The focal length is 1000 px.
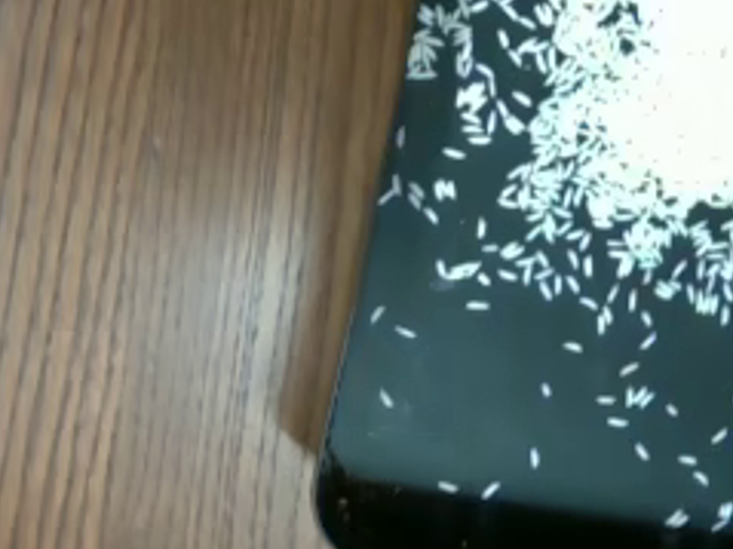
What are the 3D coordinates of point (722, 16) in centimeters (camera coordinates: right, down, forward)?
(10.9, -7.9, 30.3)

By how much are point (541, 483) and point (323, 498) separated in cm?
7.8

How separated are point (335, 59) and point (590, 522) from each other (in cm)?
16.9

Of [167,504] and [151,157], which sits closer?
[151,157]

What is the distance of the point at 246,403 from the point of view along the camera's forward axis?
308 millimetres

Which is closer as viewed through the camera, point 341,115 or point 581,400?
point 341,115

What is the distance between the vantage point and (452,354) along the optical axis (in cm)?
31.2

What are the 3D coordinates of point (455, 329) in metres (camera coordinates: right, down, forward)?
(0.027, 0.017, 0.310)

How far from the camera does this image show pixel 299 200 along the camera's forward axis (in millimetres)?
297

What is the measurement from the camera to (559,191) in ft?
1.004

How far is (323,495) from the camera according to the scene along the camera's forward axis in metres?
0.290

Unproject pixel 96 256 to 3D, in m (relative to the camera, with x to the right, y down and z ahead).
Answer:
(-0.079, -0.006, 0.291)

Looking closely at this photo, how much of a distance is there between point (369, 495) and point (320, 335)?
0.052m

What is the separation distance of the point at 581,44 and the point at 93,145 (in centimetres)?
14.8

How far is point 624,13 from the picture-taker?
0.977ft

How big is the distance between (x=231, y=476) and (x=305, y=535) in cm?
3.1

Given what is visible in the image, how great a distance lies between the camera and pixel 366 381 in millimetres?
309

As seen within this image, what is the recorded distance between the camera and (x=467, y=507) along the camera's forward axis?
1.057 feet

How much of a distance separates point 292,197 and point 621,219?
102mm

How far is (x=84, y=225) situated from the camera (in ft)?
0.948
